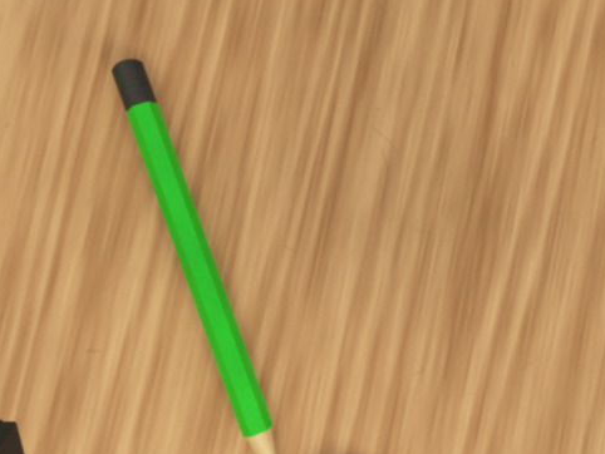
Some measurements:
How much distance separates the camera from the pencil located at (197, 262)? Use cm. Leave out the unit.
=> 20.1
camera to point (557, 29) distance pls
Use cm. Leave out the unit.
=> 23.9
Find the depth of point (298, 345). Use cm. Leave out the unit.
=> 21.2
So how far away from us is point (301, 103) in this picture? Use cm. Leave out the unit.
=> 22.2
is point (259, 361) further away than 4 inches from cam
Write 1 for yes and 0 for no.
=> 1
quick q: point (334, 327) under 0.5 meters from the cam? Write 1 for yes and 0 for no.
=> 1
